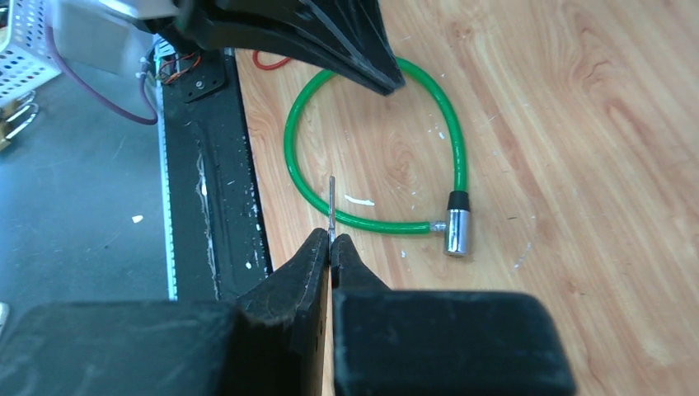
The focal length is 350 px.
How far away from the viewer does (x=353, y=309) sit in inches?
1.31

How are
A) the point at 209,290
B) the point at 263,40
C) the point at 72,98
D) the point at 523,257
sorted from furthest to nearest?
the point at 72,98 > the point at 209,290 > the point at 523,257 > the point at 263,40

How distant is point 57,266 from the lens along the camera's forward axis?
479 mm

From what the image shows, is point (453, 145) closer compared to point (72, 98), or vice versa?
point (453, 145)

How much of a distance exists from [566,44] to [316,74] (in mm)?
267

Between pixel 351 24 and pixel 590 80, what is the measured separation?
25.6 cm

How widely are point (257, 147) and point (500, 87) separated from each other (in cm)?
27.9

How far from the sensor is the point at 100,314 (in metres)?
0.033

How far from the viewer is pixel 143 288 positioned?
42.2 centimetres

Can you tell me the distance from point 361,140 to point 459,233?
14.7 cm

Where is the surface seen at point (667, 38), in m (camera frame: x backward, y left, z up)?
(-0.317, -0.290, 0.142)

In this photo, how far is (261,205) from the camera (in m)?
0.412

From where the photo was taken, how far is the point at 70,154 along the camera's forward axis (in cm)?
53.9

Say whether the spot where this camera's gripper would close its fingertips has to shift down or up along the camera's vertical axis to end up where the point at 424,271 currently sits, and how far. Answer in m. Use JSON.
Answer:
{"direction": "down", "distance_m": 0.051}

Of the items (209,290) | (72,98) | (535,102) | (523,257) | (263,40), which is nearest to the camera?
(263,40)

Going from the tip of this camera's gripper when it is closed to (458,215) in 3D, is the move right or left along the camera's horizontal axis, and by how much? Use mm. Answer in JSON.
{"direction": "right", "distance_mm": 106}

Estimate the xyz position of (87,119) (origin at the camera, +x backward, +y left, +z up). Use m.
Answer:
(-0.551, 0.406, 0.121)

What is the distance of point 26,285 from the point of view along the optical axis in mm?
488

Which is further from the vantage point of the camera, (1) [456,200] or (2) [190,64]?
(2) [190,64]

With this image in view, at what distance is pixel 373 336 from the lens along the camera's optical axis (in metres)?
0.032

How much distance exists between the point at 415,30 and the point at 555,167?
0.217 metres

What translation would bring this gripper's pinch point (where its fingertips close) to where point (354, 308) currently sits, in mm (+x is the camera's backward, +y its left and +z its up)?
(116, -7, 7)

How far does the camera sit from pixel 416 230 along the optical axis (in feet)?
1.087

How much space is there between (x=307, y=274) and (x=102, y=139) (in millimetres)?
565

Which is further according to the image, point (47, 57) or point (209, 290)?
point (47, 57)

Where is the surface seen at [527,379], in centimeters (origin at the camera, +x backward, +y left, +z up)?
(-2.9, -1.5, -1.5)

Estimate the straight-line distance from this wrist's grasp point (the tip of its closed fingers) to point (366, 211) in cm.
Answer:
21.4
